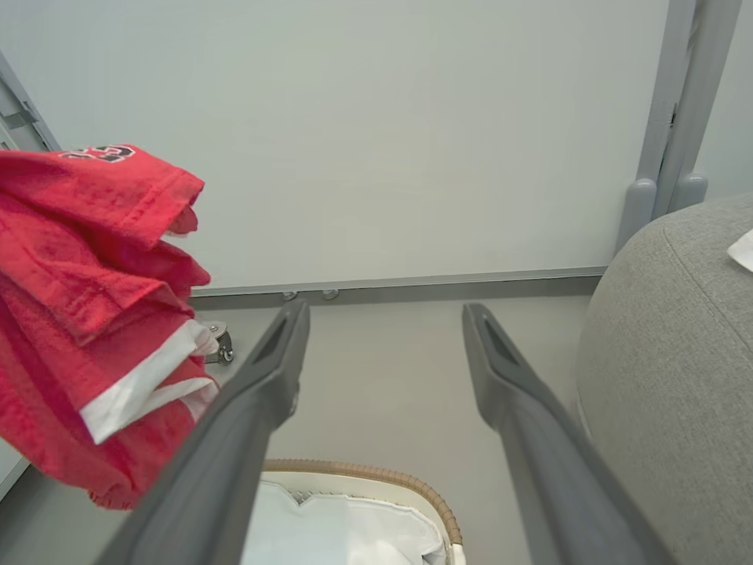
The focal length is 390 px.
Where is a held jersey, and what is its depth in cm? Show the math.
Position in the image: (34, 298)
Endpoints: (40, 152), (51, 476)
Size in the image = √((51 - 40)² + (476 - 152)²) = 324 px
Real size ≈ 15.4 cm
Distance from the camera = focal length × real size / size in the image = 390 × 15.4 / 324 = 18.5 cm
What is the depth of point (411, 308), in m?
0.834
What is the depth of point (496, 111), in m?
0.541
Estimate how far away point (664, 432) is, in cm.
25.6
